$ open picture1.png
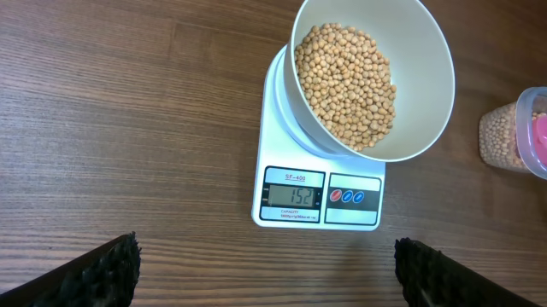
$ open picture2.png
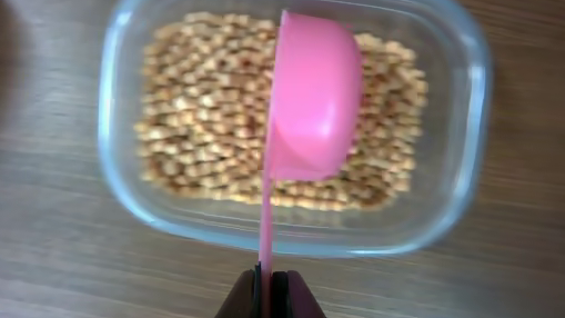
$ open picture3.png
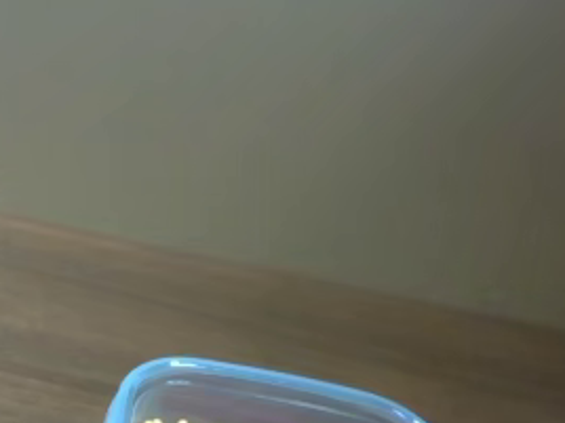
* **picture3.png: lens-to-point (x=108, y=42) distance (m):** 0.558
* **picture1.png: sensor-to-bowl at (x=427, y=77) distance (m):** 0.280
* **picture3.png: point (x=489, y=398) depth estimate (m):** 0.546
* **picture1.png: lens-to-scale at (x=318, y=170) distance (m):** 0.296
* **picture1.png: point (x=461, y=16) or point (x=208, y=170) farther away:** point (x=461, y=16)
